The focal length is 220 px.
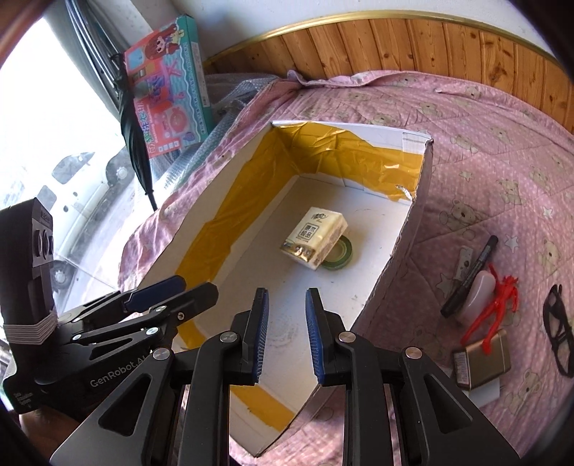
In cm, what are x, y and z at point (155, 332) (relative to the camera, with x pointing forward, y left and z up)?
(8.6, 6.2, -4.6)

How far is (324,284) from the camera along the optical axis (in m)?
0.266

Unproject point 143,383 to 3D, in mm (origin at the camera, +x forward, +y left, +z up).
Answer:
(52, 48, -50)

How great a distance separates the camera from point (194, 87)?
531mm

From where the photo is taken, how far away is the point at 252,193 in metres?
0.322

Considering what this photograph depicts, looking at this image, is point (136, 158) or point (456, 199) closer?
point (456, 199)

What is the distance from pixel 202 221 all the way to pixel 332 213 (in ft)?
0.547

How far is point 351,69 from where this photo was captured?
47.2cm

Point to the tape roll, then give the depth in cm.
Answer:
[341, 253], 27.0 cm

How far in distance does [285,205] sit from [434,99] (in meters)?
0.443

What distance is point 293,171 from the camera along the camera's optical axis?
365 millimetres

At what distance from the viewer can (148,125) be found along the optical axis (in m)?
0.611

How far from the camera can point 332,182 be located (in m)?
0.341

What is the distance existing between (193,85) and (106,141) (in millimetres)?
4074

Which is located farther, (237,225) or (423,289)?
(237,225)

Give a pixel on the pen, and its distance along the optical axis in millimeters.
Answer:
(470, 274), 178 millimeters

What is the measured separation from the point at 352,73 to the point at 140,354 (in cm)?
71.4

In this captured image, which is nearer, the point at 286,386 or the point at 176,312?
the point at 176,312

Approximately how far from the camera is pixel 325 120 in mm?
428
